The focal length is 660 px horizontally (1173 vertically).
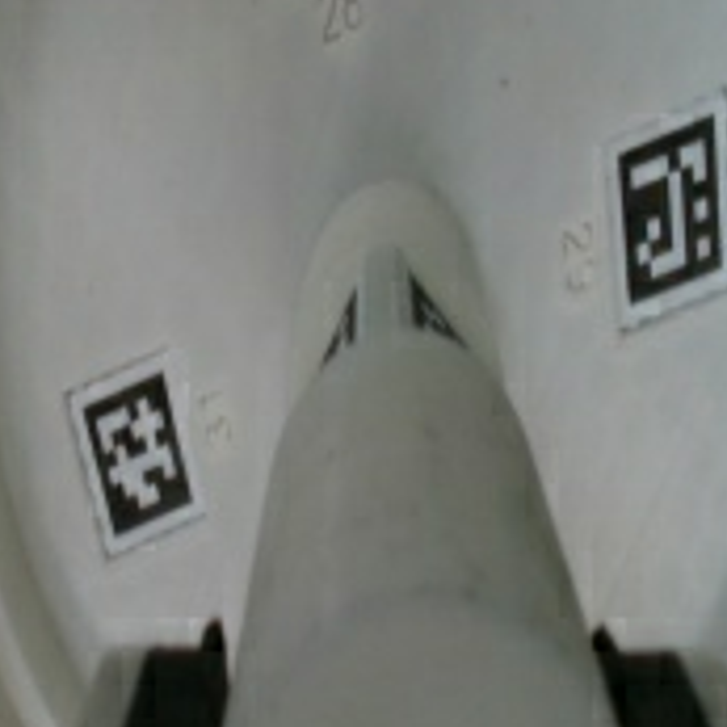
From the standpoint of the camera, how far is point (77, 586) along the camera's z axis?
6.47 inches

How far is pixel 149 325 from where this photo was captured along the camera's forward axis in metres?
0.150

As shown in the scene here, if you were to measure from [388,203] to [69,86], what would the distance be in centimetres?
6.9

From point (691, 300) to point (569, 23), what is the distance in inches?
1.79

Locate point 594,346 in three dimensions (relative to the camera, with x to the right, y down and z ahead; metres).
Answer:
(0.052, -0.002, 0.151)

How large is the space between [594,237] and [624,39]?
0.078ft

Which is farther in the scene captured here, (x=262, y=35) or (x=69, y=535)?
(x=69, y=535)

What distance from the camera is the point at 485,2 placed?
0.136m

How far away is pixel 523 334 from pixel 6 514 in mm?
122

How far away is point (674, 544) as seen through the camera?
0.160 meters

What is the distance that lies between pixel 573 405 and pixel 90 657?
0.405 ft

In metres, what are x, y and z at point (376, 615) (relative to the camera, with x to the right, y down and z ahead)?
(0.001, 0.013, 0.061)

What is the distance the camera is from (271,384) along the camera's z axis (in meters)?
0.153

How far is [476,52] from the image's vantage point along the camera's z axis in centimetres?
13.8

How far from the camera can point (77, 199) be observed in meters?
0.145

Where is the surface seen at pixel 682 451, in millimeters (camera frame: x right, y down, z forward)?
(74, 12, 155)

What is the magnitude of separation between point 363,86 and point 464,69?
21mm

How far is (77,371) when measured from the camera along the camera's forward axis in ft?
0.501

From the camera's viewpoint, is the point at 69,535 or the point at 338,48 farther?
the point at 69,535

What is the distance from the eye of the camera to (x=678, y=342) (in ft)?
0.492
